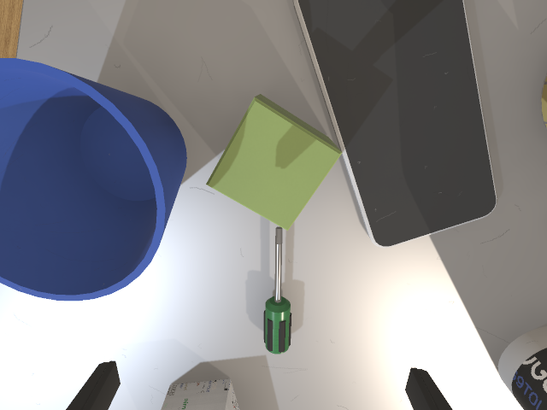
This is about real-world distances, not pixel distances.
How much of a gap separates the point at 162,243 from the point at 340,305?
0.127m

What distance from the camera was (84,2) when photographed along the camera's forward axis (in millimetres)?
160

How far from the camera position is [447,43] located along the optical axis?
15.7 cm

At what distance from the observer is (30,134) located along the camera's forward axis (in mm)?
148

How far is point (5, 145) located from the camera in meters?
0.138

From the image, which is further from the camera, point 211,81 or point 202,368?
point 202,368

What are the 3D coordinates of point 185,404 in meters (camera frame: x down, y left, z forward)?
(0.146, 0.065, 0.233)

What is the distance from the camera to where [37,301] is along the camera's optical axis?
22.6 cm

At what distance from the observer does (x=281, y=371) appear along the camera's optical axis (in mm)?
245

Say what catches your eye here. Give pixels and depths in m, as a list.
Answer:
- cup (45, 176): 0.161 m
- phone (403, 111): 0.168 m
- block (273, 162): 0.142 m
- screwdriver (278, 308): 0.205 m

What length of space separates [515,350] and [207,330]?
216 mm

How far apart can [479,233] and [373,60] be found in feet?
0.411

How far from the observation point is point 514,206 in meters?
0.194

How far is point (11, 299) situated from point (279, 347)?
0.639 ft

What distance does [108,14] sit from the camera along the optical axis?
6.36 inches

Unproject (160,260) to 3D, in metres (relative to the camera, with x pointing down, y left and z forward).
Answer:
(0.037, 0.076, 0.212)
